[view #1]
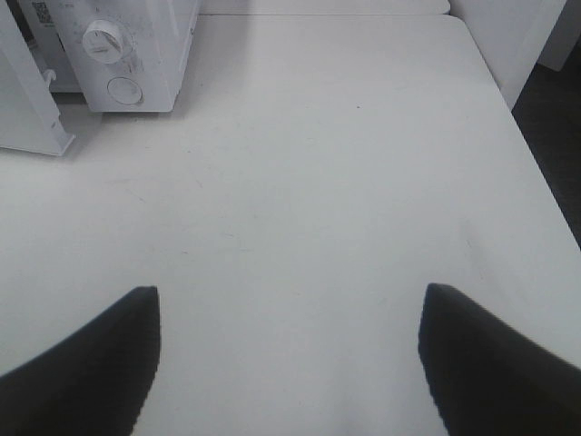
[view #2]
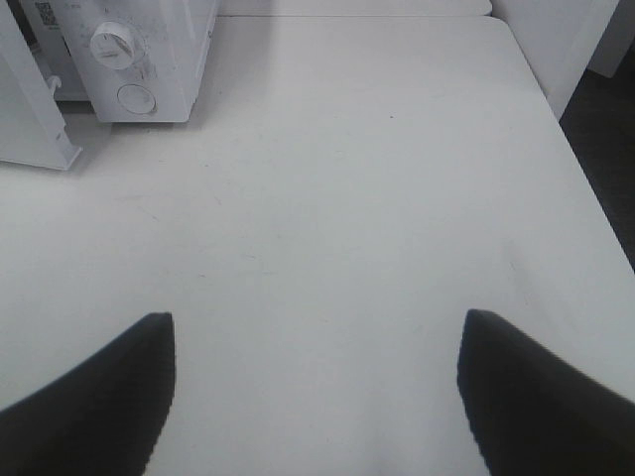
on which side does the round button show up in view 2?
left
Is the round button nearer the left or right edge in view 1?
left
